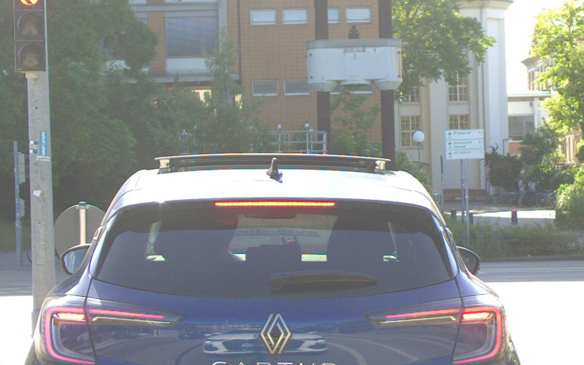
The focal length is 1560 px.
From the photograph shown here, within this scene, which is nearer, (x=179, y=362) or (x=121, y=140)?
(x=179, y=362)

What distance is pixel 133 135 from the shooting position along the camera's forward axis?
54396mm

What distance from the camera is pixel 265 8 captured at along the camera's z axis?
261 ft

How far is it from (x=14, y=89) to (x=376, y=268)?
156 ft

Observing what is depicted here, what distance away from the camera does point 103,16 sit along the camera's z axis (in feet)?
179

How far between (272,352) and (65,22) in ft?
192

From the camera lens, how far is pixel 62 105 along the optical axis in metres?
52.7

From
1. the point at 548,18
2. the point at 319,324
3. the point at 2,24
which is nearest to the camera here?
the point at 319,324

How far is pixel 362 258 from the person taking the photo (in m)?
5.08

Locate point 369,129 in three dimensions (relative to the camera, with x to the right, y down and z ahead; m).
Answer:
(3.35, -2.27, 66.87)

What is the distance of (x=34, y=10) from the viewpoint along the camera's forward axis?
5418 cm

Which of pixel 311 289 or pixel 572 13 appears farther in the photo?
pixel 572 13

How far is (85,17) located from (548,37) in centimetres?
3212

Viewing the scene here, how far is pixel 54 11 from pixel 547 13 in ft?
102

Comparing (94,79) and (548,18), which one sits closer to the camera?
(94,79)

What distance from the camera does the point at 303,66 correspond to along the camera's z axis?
7954 centimetres

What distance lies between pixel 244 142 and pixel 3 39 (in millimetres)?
15558

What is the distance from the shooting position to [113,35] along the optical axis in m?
54.9

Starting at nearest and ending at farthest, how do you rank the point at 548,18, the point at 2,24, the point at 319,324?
the point at 319,324
the point at 2,24
the point at 548,18

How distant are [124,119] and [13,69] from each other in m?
4.26

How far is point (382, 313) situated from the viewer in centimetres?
492

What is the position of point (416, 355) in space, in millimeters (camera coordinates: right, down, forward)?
(391, 541, 4889)

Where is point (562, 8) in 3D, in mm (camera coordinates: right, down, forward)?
(13551, -8663, 77741)
